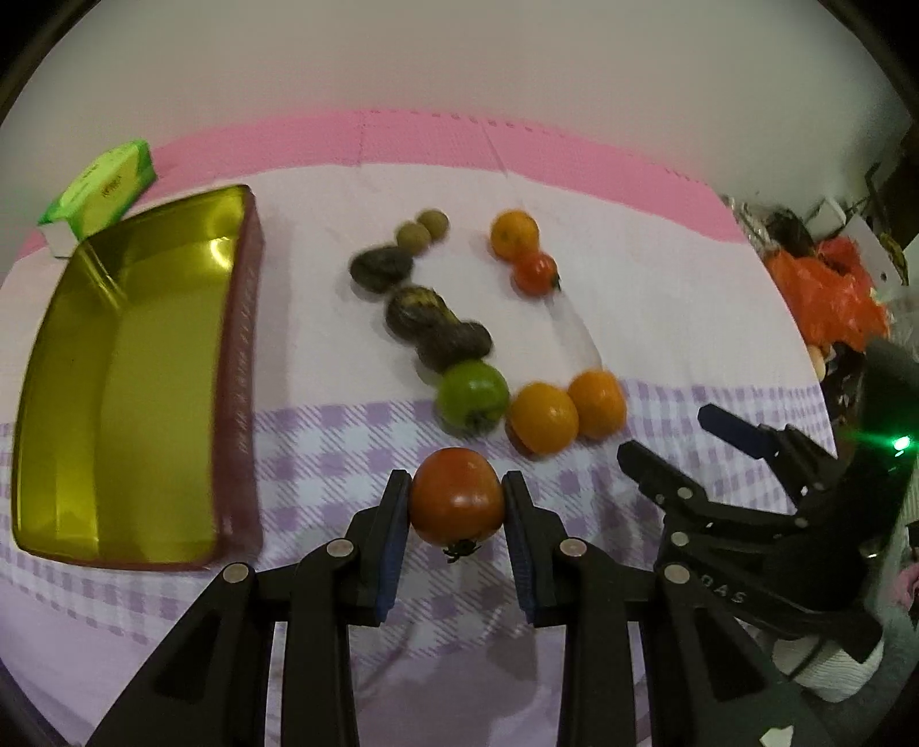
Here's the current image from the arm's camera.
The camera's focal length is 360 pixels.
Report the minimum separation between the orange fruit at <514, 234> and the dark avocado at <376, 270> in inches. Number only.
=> 2.8
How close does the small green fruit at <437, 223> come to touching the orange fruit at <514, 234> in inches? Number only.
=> 1.2
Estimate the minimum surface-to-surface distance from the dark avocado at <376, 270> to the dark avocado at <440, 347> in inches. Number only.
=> 1.9
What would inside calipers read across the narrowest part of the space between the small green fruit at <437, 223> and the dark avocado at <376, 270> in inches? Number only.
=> 1.7
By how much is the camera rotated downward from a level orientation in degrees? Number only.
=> 60
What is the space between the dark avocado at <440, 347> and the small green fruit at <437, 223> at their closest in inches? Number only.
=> 3.9
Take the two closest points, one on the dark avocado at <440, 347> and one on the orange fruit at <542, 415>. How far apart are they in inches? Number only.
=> 1.0
